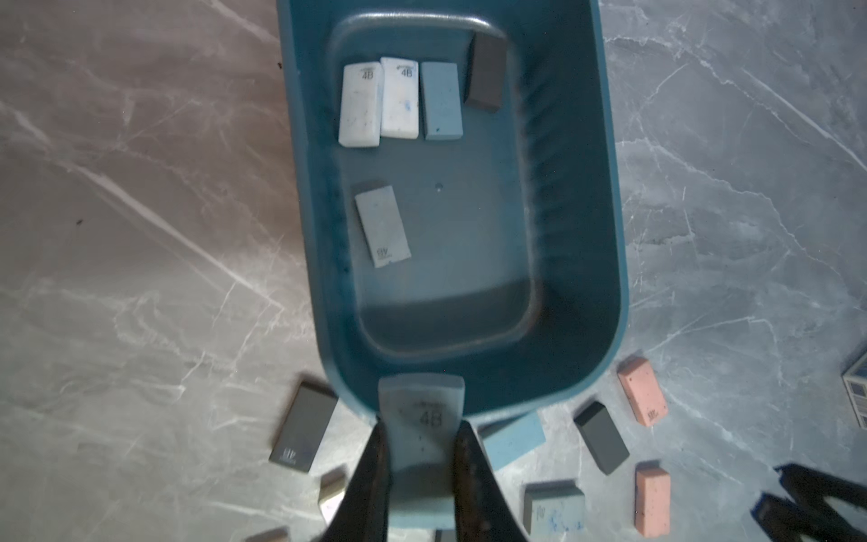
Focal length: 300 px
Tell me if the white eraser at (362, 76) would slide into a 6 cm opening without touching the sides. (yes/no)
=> yes
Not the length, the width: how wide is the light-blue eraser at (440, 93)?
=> about 2.6 cm
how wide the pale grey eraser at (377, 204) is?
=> about 2.4 cm
